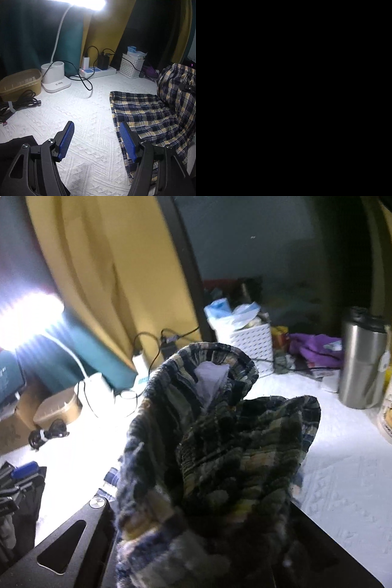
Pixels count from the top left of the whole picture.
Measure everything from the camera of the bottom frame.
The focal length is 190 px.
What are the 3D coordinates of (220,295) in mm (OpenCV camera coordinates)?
(58, -222, 387)

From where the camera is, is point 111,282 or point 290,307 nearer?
point 111,282

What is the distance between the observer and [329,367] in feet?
1.010

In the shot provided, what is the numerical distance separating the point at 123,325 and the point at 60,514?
0.425m

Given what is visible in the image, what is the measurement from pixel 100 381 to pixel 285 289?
525 millimetres

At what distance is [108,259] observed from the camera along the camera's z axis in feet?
0.943

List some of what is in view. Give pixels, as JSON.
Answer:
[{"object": "bunched pants", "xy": [219, 437]}, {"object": "steel tumbler", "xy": [364, 365]}]

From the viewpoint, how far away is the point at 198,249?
32.9cm

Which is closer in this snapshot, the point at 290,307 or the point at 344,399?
the point at 344,399

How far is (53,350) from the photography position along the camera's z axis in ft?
1.227

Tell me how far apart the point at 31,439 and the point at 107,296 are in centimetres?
42.4

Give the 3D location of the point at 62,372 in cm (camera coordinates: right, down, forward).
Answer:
(-37.1, -6.2, 42.7)

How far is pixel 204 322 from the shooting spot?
402mm

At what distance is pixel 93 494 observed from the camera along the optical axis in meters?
0.236

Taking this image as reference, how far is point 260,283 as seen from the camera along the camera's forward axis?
1.257 ft

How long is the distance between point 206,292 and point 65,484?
490 mm

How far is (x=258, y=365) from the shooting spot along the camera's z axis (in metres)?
0.357
